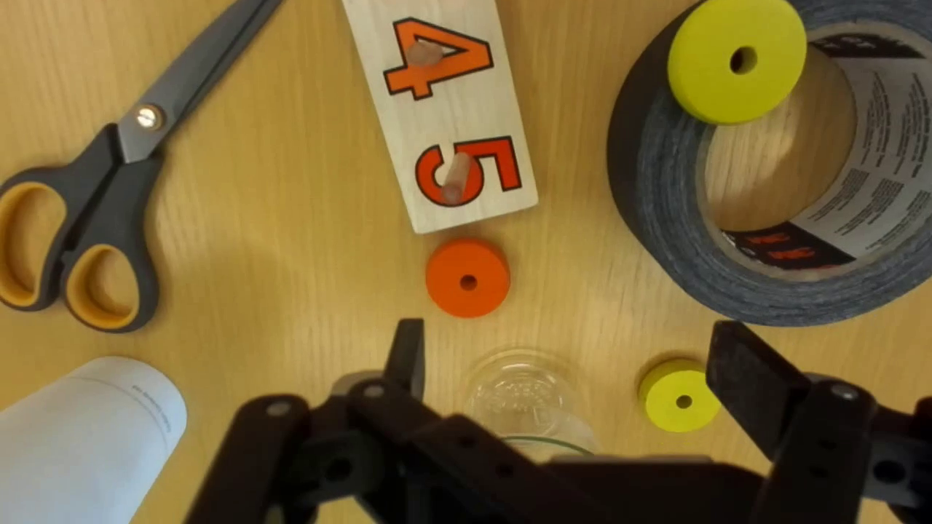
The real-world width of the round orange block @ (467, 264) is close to 0.036 m.
